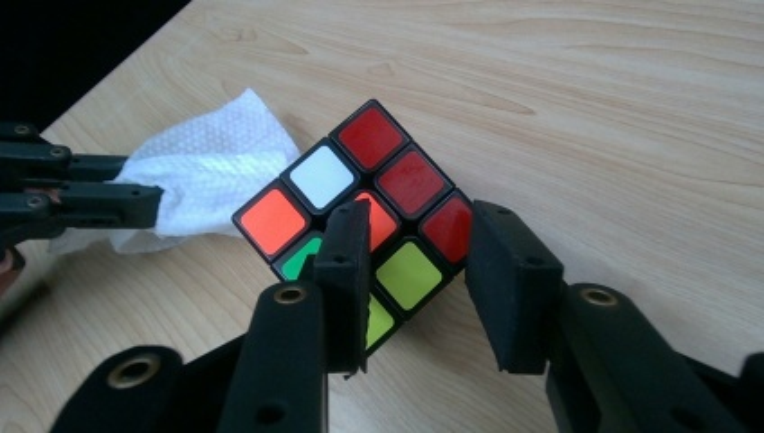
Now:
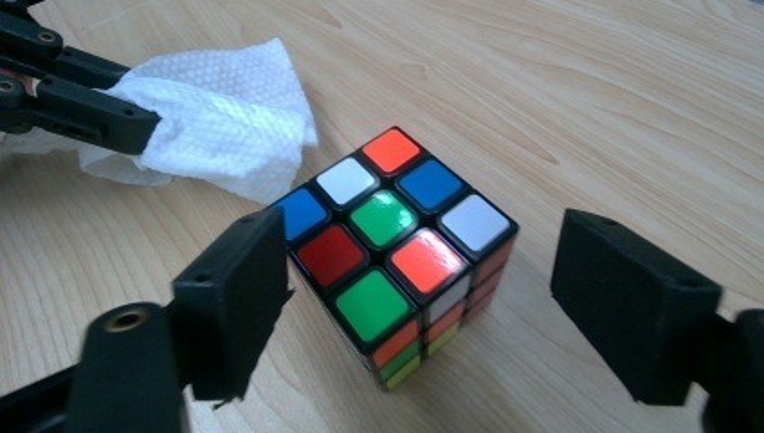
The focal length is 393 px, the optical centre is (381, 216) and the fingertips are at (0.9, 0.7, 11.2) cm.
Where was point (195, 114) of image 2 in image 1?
[189, 179]
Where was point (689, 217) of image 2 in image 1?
[679, 124]
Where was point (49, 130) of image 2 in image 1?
[79, 227]
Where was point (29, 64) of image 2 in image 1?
[49, 177]
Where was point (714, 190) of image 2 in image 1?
[701, 89]
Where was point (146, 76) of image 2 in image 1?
[143, 159]
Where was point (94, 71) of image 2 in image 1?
[100, 168]
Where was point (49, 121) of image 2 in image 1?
[76, 220]
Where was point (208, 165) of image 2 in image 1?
[211, 219]
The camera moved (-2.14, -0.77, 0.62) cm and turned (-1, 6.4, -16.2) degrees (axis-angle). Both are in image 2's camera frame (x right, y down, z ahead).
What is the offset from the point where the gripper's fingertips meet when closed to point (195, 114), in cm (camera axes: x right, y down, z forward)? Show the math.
Match in image 1: (189, 179)
Lens distortion: small
With the camera's turn undone = (189, 179) rotated by (1, -6.4, 16.2) degrees = (152, 108)
Parallax in x = 152 − 195 = -43 px
Pixels from centre = 152 − 381 = -229 px
Depth = (focal length × move right − pixels from centre × move ahead) ÷ parallax = (393 × (-2.14) − (-229) × 0.62) ÷ (-43) = (-841.02 − (-141.98)) ÷ (-43) = -699.04 ÷ (-43) = 16.3 cm
Right of the camera = (x − centre x) × depth ÷ focal length = (195 − 381) × 16.3 ÷ 393 = -7.7 cm
Down from the camera = (y − centre y) × depth ÷ focal length = (114 − 216) × 16.3 ÷ 393 = -4.2 cm
Offset = (right, down, depth) − fingertips = (-7.7, -4.2, 16.3) − (0.9, 0.7, 11.2) = (-8.6, -4.9, 5.1) cm
Between the fingers? no
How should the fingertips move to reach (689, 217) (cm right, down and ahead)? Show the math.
Match in image 1: (679, 124)
Lens distortion: small
With the camera's turn undone = (679, 124) rotated by (1, -6.4, 16.2) degrees = (629, 199)
Parallax in x = 629 − 689 = -60 px
Pixels from centre = 629 − 381 = 248 px
Depth = (focal length × move right − pixels from centre × move ahead) ÷ parallax = (393 × (-2.14) − 248 × 0.62) ÷ (-60) = (-841.02 − 153.76) ÷ (-60) = -994.78 ÷ (-60) = 16.6 cm
Right of the camera ≈ 13.2 cm
Down from the camera ≈ 0.1 cm
Offset = (right, down, depth) − fingertips = (13.2, 0.1, 16.6) − (0.9, 0.7, 11.2) = (12.3, -0.6, 5.4) cm
Between the fingers? no
